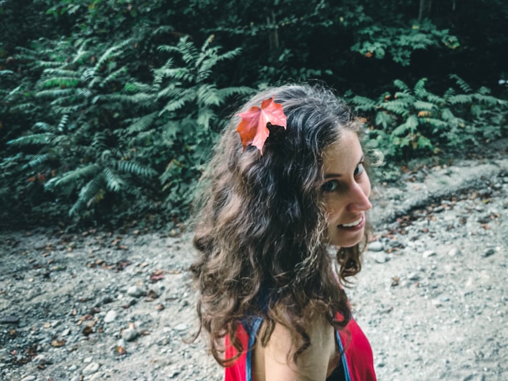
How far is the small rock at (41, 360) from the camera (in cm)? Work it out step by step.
Opposite edges: (32, 361), (51, 362)
Physical size ≈ 14.6 cm
Apparent size = √((51 - 32)² + (362 - 361)²) = 19 px
Focal length ≈ 380 px
Depth = focal length × physical size / apparent size = 380 × 14.6 / 19 = 292.0 cm
